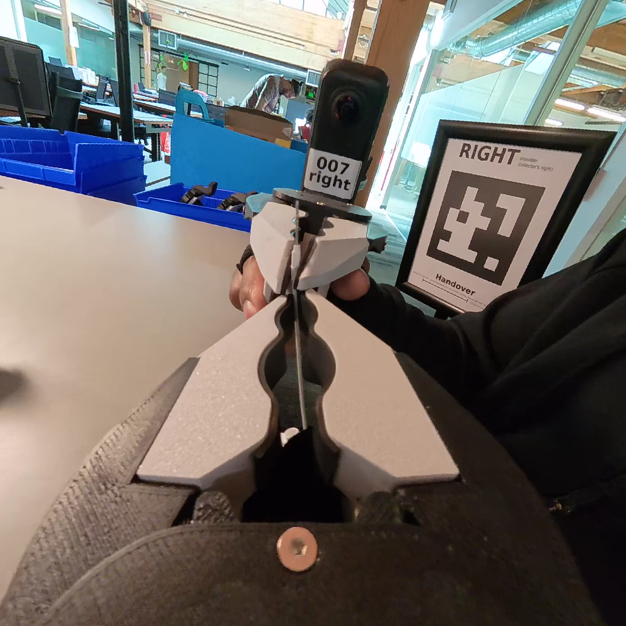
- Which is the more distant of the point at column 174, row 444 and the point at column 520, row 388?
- The point at column 520, row 388
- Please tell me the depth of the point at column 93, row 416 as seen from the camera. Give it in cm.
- 21.3 cm
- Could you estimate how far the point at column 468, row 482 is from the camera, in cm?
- 6.3 cm
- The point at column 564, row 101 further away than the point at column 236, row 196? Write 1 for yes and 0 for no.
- 1
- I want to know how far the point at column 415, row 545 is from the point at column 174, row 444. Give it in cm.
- 5.0 cm
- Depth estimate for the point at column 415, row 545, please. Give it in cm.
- 4.9 cm
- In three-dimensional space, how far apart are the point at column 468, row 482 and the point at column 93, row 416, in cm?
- 23.8 cm
